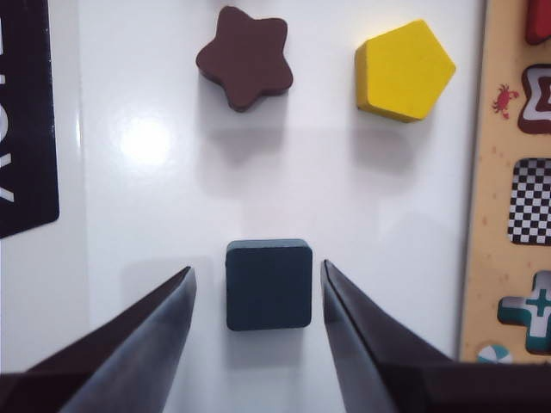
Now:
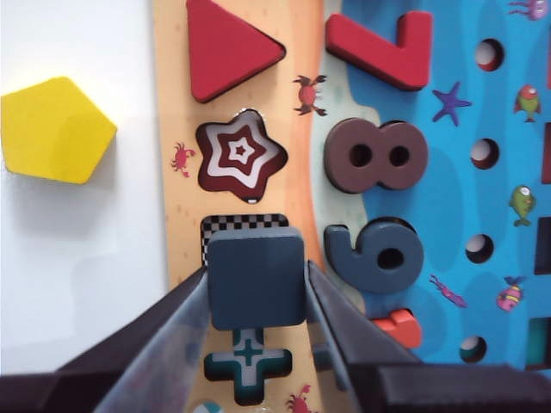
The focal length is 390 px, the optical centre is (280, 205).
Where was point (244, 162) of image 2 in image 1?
out of view
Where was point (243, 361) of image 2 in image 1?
[534, 311]
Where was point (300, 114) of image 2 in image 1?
out of view
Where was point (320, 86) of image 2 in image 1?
out of view
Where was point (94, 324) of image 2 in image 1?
[400, 253]
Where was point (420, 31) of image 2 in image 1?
out of view
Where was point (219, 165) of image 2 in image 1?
[536, 109]
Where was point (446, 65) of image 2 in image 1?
out of view
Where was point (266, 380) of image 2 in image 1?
out of view
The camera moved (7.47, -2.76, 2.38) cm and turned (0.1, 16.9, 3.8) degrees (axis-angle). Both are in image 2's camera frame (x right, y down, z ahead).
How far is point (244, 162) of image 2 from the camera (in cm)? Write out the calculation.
Match in image 1: out of view, so can't triangulate
Depth by eye ≈ 15.7 cm
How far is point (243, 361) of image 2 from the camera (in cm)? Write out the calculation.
Match in image 1: (534, 311)
Lens distortion: small
Corrected for the turn = (534, 311) rotated by (-0.1, -16.9, -3.8) degrees = (399, 287)
Parallax in x = 399 - 243 = 156 px
Pixels from centre = 399 - 280 = 119 px
Depth = (focal length * move right - pixels from centre * move ahead) / parallax = (390 * 7.47 - 119 * 2.38) / 156 = (2913.3 - 283.22) / 156 = 2630.08 / 156 = 16.9 cm
